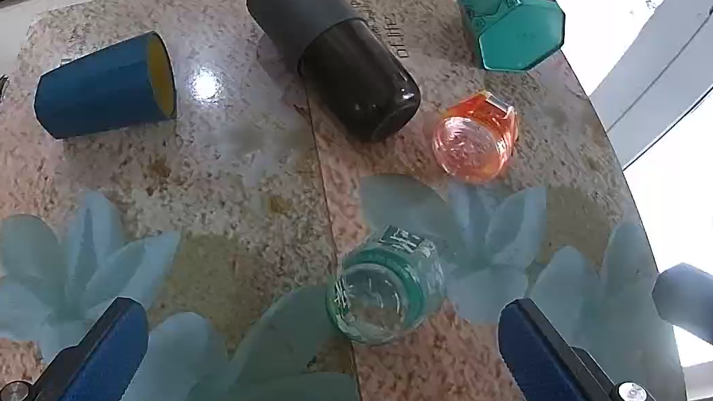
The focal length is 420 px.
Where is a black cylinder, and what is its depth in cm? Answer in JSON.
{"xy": [332, 59], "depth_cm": 31.9}
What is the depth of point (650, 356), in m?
0.289
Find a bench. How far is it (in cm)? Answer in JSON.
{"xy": [229, 193], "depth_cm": 32.7}
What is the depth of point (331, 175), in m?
0.343
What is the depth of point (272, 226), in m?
0.318
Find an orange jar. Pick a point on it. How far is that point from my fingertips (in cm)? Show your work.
Where the fingertips would meet: pixel (328, 291), depth ≈ 13.1 cm
Orange jar: pixel (474, 145), depth ≈ 31.2 cm
Ahead = object depth - fingertip depth = 31.2 - 13.1 = 18.1 cm
Right of the fingertips ≈ 11.2 cm
Down from the fingertips ≈ -6.3 cm
Distance = √(ahead² + right² + down²) = √(18.1² + 11.2² + (-6.3)²) = 22.2 cm
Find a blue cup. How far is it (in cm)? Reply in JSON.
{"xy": [106, 97], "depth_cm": 29.3}
